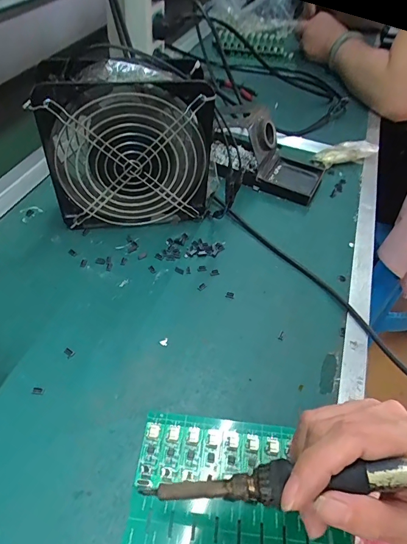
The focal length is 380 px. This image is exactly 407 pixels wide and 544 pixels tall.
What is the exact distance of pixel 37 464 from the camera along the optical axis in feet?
0.820

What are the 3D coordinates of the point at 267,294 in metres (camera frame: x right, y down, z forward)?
(0.061, 0.021, 0.363)

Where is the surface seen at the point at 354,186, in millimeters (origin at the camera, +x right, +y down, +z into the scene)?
(194, -109, 484)

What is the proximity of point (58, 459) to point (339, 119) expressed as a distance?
580mm

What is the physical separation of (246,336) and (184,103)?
8.26 inches

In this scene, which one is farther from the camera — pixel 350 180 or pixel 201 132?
pixel 350 180

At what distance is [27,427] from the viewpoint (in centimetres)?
26.4

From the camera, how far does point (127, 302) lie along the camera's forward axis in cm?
34.5

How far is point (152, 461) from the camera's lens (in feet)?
0.842

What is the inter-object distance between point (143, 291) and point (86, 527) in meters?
0.186

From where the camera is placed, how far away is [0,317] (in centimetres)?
32.5

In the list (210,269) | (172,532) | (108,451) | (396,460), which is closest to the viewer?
(396,460)

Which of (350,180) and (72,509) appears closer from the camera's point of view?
(72,509)

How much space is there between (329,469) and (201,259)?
240mm

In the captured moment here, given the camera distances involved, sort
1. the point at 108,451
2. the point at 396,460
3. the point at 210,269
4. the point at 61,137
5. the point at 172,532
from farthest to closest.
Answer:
the point at 210,269, the point at 61,137, the point at 108,451, the point at 172,532, the point at 396,460

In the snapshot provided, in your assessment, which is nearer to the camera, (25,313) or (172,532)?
(172,532)

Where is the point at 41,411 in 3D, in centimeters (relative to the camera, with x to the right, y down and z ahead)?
(-11.7, 10.1, 27.2)

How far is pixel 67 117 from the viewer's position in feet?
1.020

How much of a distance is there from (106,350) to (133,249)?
0.116 metres

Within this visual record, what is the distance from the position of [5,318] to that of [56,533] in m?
0.174

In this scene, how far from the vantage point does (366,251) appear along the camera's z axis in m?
0.408

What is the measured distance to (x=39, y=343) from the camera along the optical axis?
31.0cm

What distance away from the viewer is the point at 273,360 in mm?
318
